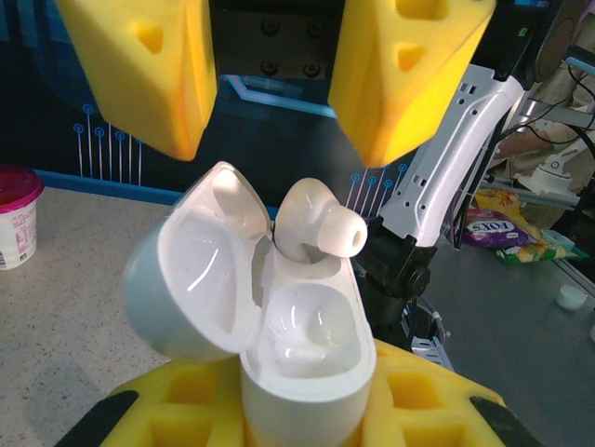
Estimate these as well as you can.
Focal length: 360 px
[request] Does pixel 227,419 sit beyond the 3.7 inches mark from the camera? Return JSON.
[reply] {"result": false}
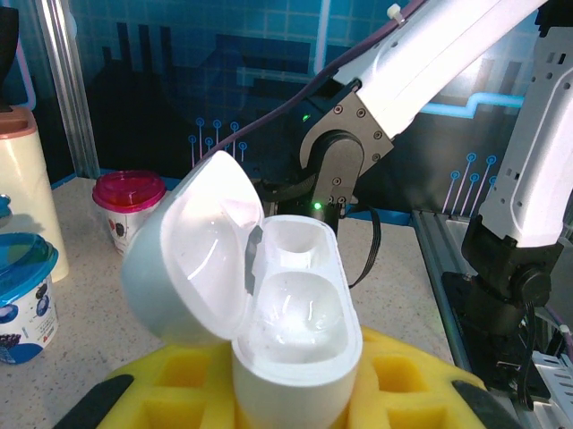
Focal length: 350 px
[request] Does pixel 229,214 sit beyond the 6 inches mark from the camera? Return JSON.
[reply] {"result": false}
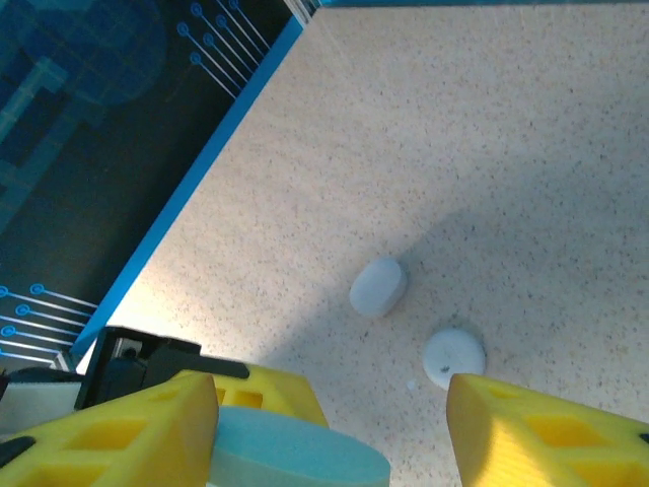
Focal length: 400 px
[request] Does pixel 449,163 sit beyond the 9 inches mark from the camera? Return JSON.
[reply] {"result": true}
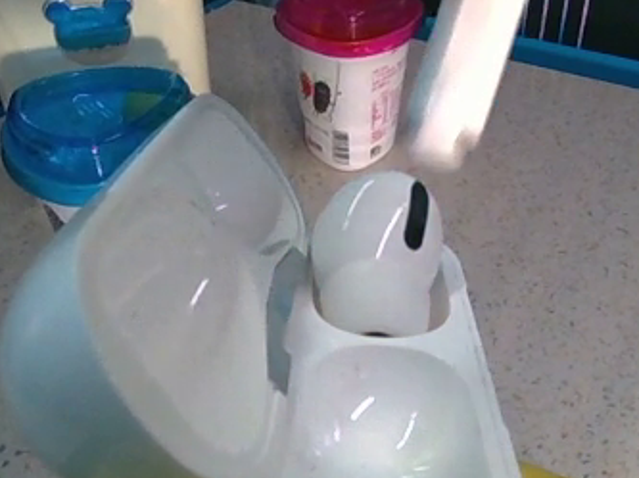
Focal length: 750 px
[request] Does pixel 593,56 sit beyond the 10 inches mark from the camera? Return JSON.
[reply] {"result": true}
